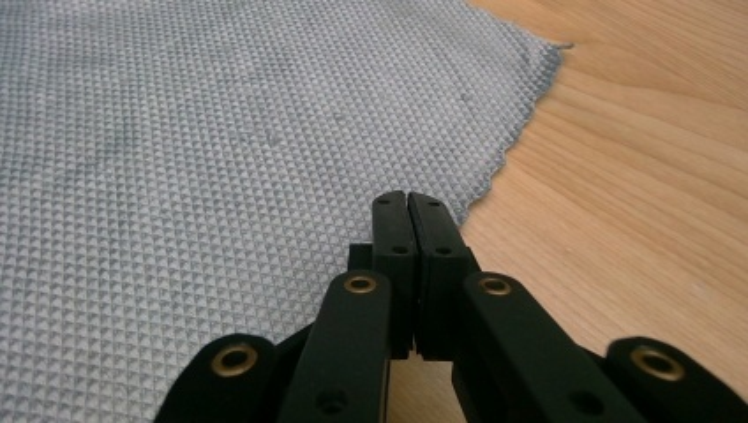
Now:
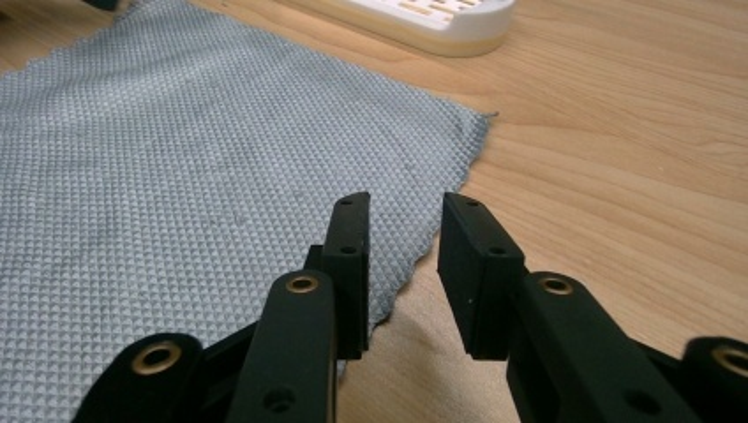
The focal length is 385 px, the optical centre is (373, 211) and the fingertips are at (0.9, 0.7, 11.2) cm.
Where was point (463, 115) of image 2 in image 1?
[530, 43]
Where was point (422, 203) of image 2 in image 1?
[479, 140]
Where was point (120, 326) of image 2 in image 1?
[140, 245]
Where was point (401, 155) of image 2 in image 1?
[457, 84]
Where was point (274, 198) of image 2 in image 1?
[312, 118]
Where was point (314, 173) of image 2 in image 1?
[358, 95]
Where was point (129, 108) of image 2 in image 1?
[148, 2]
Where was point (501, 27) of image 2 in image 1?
out of view
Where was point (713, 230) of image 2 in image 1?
out of view
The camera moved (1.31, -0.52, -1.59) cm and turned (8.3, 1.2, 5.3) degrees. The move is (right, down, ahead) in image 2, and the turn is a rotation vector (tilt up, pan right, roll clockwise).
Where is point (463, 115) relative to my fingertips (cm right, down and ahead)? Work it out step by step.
Same point in image 1: (530, 43)
Lens distortion: small
Without the rotation = (530, 43) rotated by (-8.3, -1.2, -5.3) degrees = (500, 94)
Shift in x = 500 - 463 = 37 px
Pixels from centre = 500 - 373 = 127 px
Depth = (focal length × move right - pixels from centre × move ahead) / shift = (385 × 1.31 - 127 × (-1.59)) / 37 = (504.35 - (-201.93)) / 37 = 706.28 / 37 = 19.1 cm
Right of the camera = (x - centre x) × depth / focal length = (463 - 373) × 19.1 / 385 = 4.5 cm
Down from the camera = (y - centre y) × depth / focal length = (115 - 211) × 19.1 / 385 = -4.8 cm
From the fingertips = (right, down, depth) - fingertips = (4.5, -4.8, 19.1) - (0.9, 0.7, 11.2) = (3.6, -5.5, 7.9) cm
Is that point where the fingertips would close? no
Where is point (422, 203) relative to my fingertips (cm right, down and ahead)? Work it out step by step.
Same point in image 1: (479, 140)
Lens distortion: small
Without the rotation = (479, 140) rotated by (-8.3, -1.2, -5.3) degrees = (464, 188)
Shift in x = 464 - 422 = 42 px
Pixels from centre = 464 - 373 = 91 px
Depth = (focal length × move right - pixels from centre × move ahead) / shift = (385 × 1.31 - 91 × (-1.59)) / 42 = (504.35 - (-144.69)) / 42 = 649.04 / 42 = 15.5 cm
Right of the camera = (x - centre x) × depth / focal length = (422 - 373) × 15.5 / 385 = 2.0 cm
Down from the camera = (y - centre y) × depth / focal length = (203 - 211) × 15.5 / 385 = -0.3 cm
From the fingertips = (right, down, depth) - fingertips = (2.0, -0.3, 15.5) - (0.9, 0.7, 11.2) = (1.1, -1.0, 4.3) cm
Is that point where the fingertips would close? no
